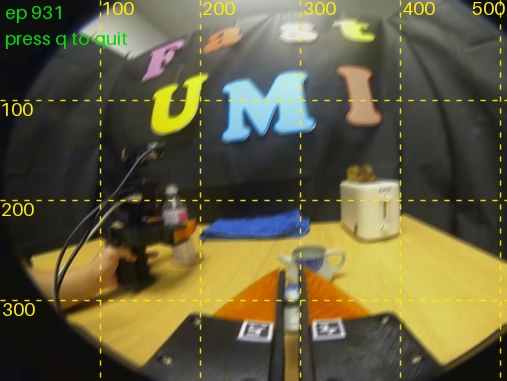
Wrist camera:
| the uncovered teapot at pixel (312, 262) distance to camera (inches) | 10 |
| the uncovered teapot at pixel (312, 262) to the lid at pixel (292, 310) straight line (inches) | 8 |
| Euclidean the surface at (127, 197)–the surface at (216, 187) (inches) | 19 |
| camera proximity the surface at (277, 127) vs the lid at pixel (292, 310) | lid at pixel (292, 310) |
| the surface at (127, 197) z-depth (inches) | 11 |
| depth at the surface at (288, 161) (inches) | 26 |
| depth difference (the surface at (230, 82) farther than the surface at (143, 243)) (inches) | 18 |
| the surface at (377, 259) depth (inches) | 12 |
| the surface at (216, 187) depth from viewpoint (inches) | 29 |
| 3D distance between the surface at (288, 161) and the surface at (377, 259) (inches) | 18 |
